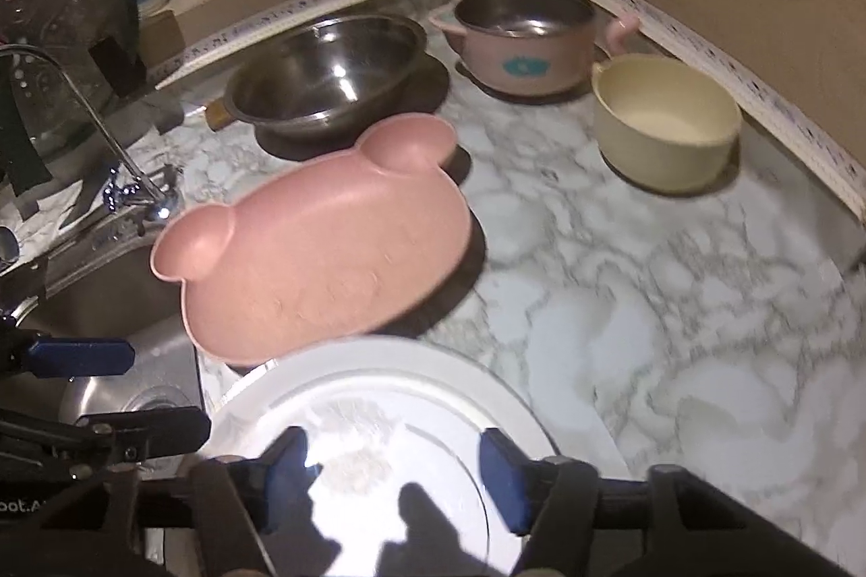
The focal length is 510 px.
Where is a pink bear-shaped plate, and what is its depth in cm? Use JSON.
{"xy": [310, 260], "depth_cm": 34.5}
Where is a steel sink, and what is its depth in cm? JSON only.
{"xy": [135, 326], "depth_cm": 53.1}
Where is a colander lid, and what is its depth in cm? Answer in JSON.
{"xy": [1, 38], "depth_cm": 33.7}
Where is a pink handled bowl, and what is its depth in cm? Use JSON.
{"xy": [523, 38], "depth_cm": 33.2}
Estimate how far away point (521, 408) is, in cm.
22.9
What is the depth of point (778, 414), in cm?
22.0
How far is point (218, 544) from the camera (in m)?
0.06
